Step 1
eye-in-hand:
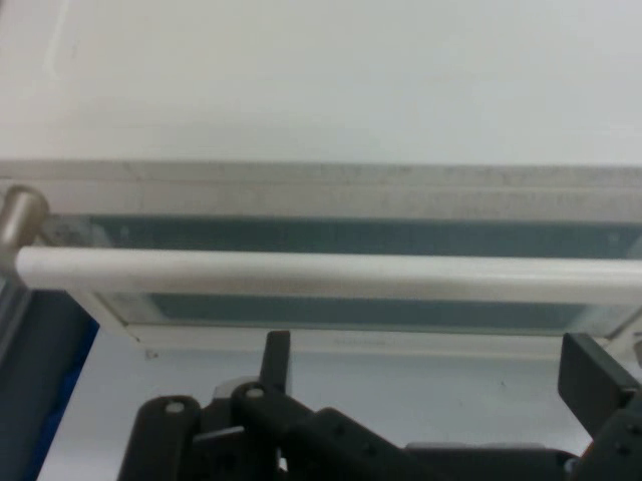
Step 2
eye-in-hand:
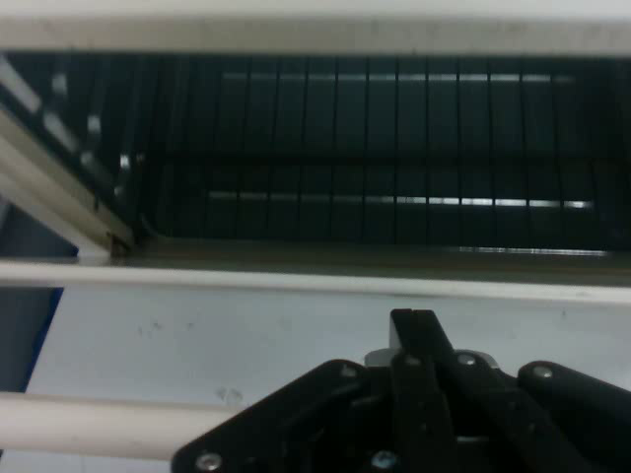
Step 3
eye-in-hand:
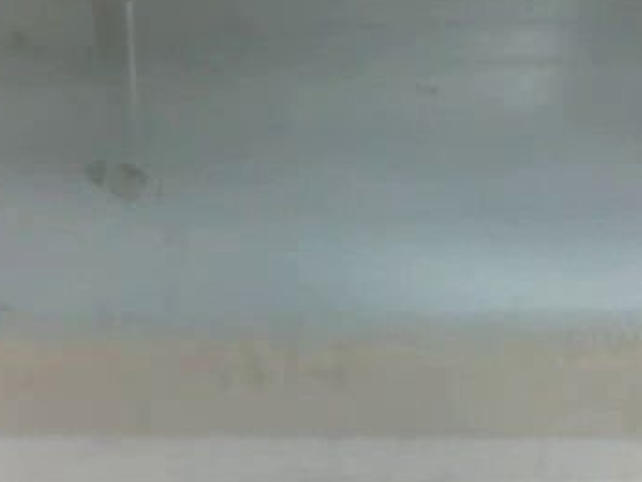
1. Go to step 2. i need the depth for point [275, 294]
Roughly 45.6 cm.
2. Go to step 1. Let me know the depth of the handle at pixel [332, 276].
Roughly 29.5 cm.
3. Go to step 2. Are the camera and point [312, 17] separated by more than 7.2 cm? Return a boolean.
True
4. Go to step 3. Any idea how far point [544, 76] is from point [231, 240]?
Roughly 11.0 cm.
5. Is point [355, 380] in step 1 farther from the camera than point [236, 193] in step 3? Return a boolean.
True
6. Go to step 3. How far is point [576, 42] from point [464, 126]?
Roughly 4.5 cm.
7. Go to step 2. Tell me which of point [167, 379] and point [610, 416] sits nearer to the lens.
Point [610, 416].
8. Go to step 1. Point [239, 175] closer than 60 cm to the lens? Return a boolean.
True
